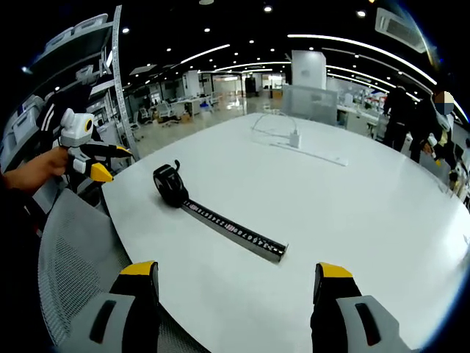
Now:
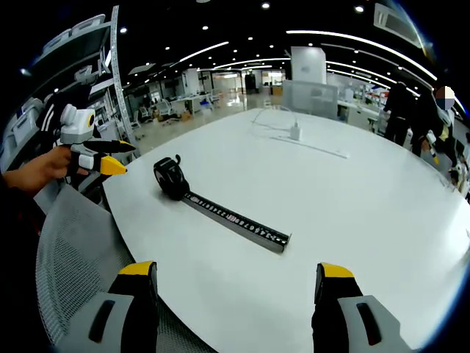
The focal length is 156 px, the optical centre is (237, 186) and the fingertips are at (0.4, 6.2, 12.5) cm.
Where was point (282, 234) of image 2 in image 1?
[279, 244]
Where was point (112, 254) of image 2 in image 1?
[111, 257]
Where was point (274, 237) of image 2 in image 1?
[271, 247]
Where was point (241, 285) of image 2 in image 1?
[238, 293]
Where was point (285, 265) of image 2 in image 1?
[282, 273]
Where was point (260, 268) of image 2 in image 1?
[257, 277]
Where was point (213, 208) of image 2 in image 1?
[212, 217]
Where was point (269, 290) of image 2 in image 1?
[265, 297]
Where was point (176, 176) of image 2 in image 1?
[175, 183]
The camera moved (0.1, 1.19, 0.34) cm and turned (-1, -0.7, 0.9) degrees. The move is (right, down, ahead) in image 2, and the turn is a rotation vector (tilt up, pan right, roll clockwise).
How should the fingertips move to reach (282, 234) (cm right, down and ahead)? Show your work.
Same point in image 1: (279, 244)
Lens distortion: small
Corrected for the turn = (279, 244) rotated by (1, 0.7, -0.9) degrees = (282, 240)
Shift in y = 240 - 234 = 6 px, too small to triangulate
Depth by eye ≈ 22.8 cm
Right of the camera ≈ 7.0 cm
Down from the camera ≈ 7.4 cm
From the fingertips = (right, down, depth) - fingertips = (7.0, 7.4, 22.8) - (0.4, 6.2, 12.5) = (6.6, 1.2, 10.3) cm
Would the fingertips close on that exact spot? no
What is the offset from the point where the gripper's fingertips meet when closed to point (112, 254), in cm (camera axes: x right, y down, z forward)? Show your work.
Same point in image 1: (111, 257)
Lens distortion: too large to triangulate
Depth by eye ≈ 20.5 cm
Right of the camera ≈ -24.0 cm
Down from the camera ≈ 13.0 cm
From the fingertips = (right, down, depth) - fingertips = (-24.0, 13.0, 20.5) - (0.4, 6.2, 12.5) = (-24.4, 6.8, 8.0) cm
Would the fingertips close on that exact spot? no
